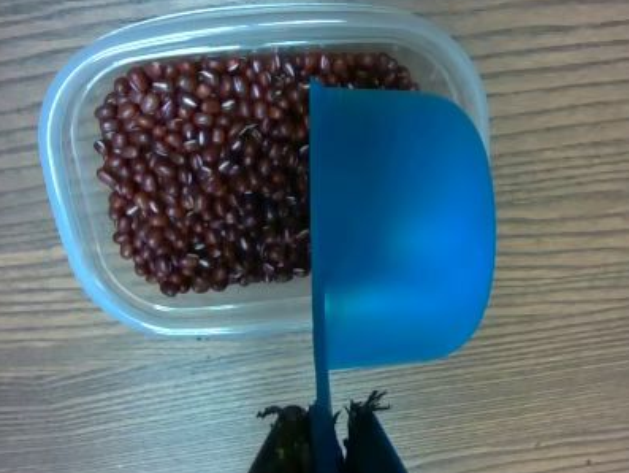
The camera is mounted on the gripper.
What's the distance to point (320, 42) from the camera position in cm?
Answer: 18.2cm
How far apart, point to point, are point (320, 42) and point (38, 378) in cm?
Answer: 23.9cm
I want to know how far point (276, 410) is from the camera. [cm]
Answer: 30.6cm
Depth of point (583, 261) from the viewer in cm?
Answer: 28.7cm
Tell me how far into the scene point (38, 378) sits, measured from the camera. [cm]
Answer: 29.0cm
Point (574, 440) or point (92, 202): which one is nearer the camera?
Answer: point (92, 202)
